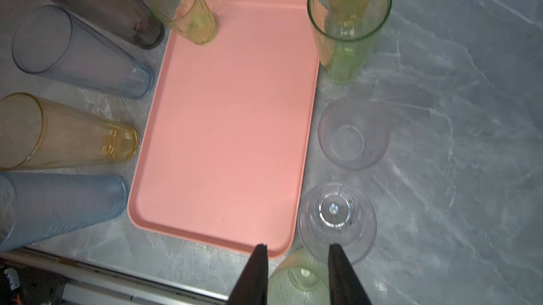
From the fingertips, how far forward (along the gripper axis) is the tray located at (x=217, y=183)?
=> 21.6 cm
need to line the fingers up with the tray, which way, left or right?
=> Left
